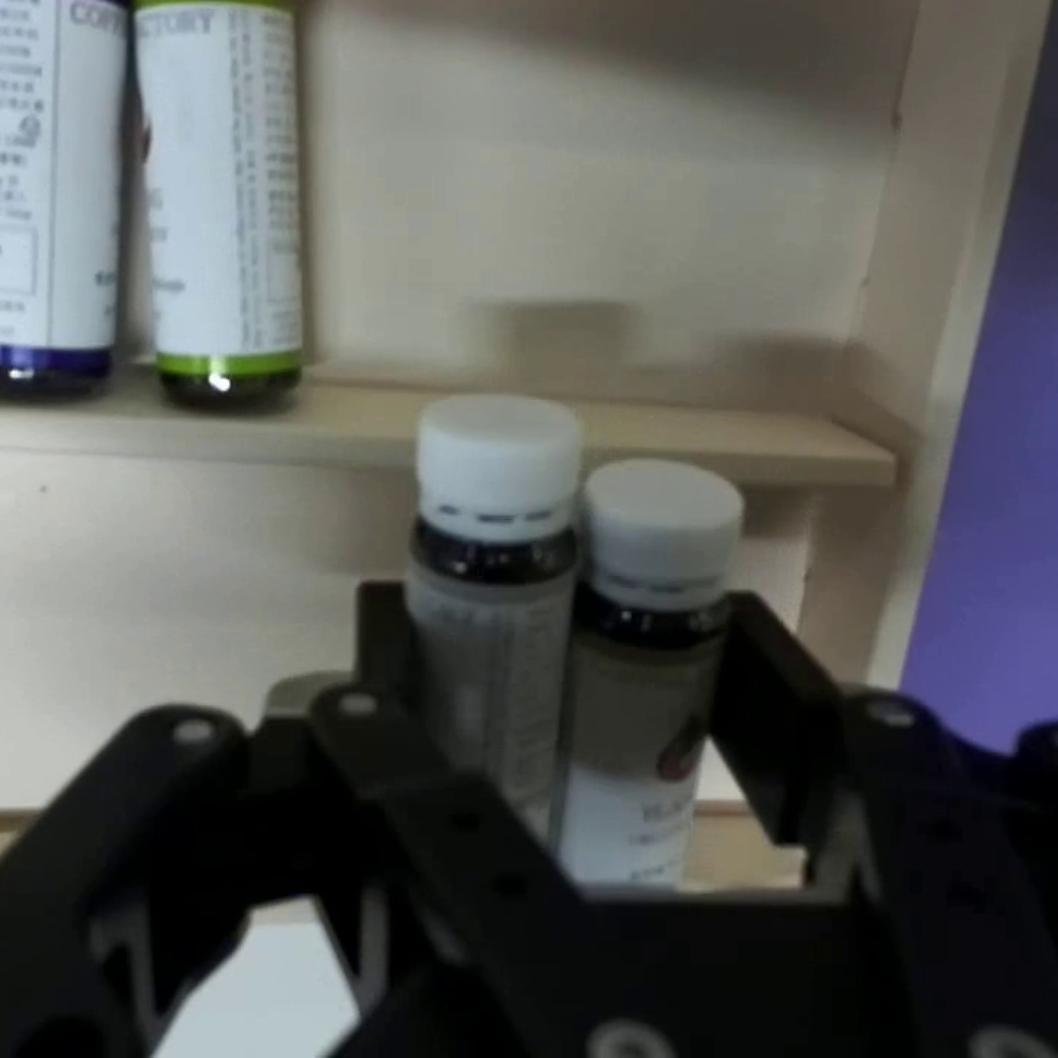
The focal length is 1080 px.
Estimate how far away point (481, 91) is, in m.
0.18
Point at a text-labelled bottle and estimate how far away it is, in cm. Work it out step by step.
Position in the image: (659, 504)
Edges: (568, 667), (715, 680)
Span in pixels = √((715 - 568)² + (680 - 667)²) = 148 px
Physical span ≈ 2.1 cm
Depth = focal length × physical span / span in pixels = 1080 × 2.1 / 148 = 15.3 cm
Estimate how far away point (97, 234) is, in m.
0.16
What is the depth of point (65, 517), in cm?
19.4
